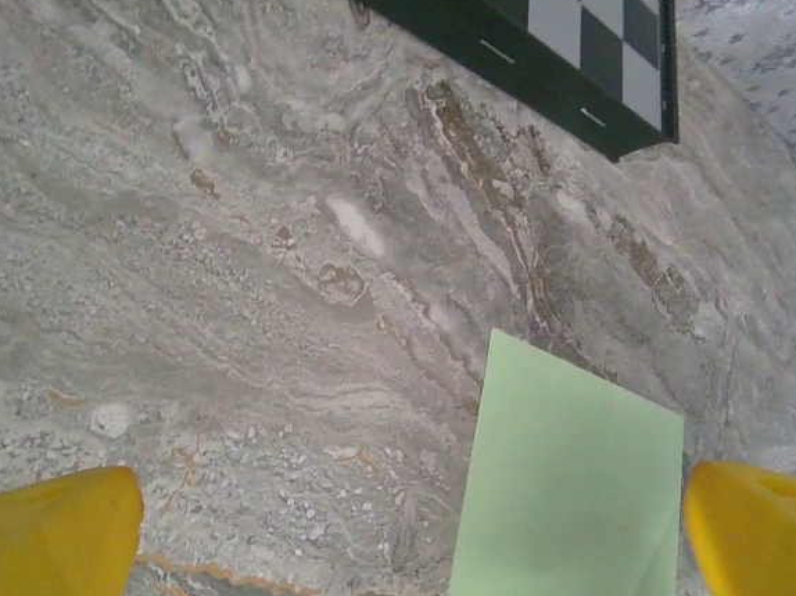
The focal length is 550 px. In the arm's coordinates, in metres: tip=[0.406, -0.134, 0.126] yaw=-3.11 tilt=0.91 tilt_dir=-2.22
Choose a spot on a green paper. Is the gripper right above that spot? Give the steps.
Green paper: at (569, 532)
Spot straight below the gripper: (201, 453)
Gap right in the image ≈ 0.195 m
Gap up in the image ≈ -0.049 m
Image right, in the arm's axes = (cos(yaw), sin(yaw)) = (cos(-3.11), sin(-3.11)) = (-1.000, -0.032)
Image up, in the arm's axes = (-sin(yaw), cos(yaw)) = (0.032, -1.000)
Move = gap right × image right + gap up × image up = 0.195 × (-1.000, -0.032) + (-0.049) × (0.032, -1.000) = (-0.197, 0.043) m
Goal = tip + move = (0.406, -0.134) + (-0.197, 0.043) = (0.209, -0.091) m
Length of the move = √((-0.197)² + 0.043²) = 0.202 m
Lined up (within 0.02 m)? 0.202 ≥ 0.02, so no
